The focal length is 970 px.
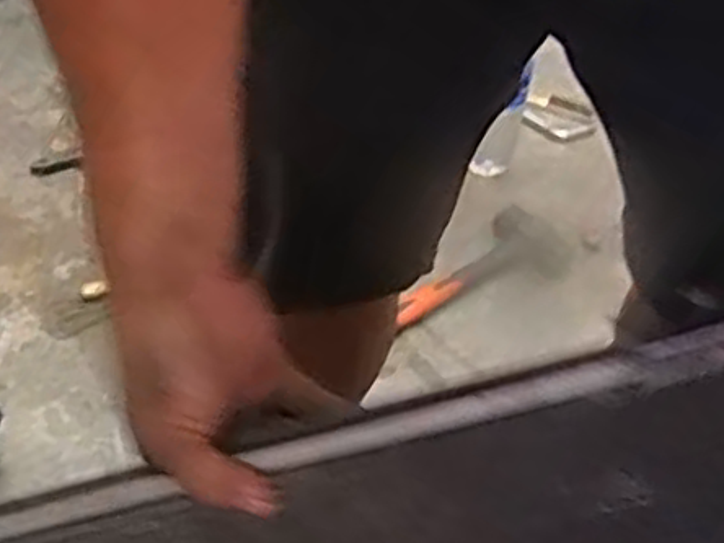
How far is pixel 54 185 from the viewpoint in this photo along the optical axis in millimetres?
1538

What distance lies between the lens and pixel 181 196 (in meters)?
0.451

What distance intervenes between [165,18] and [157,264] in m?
0.107

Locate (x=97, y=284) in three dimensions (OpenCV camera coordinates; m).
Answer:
(-0.381, 0.019, 1.372)

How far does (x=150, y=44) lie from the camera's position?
434 mm

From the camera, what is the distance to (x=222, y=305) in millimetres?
462

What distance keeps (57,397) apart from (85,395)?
0.036 m

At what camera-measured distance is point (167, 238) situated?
1.468 feet

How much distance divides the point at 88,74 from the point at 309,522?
9.61 inches

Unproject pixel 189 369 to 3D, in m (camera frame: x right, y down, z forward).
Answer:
(-0.080, 0.045, 0.442)

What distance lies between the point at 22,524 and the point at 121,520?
0.053 metres

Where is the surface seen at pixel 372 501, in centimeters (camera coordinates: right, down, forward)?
(0.5, 11.8, 48.6)

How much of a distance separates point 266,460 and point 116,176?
15.2cm

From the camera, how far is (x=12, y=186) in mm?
1524

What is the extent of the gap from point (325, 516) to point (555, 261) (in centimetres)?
106.0

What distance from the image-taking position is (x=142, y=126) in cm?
44.0

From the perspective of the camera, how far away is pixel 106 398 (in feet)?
4.022

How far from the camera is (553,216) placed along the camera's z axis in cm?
152.1
